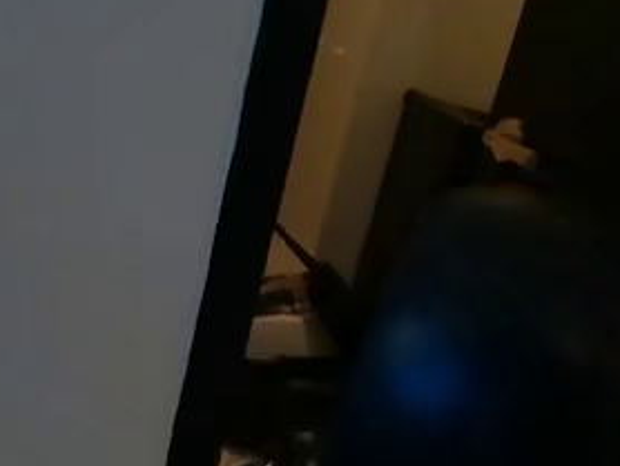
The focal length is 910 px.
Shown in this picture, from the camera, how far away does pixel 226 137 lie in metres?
0.613

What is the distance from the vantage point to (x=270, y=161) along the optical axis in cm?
61.8

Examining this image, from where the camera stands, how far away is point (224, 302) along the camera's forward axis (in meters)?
0.652

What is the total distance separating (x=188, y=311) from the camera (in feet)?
2.134

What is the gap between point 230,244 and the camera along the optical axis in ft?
2.083

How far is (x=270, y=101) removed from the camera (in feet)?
1.972
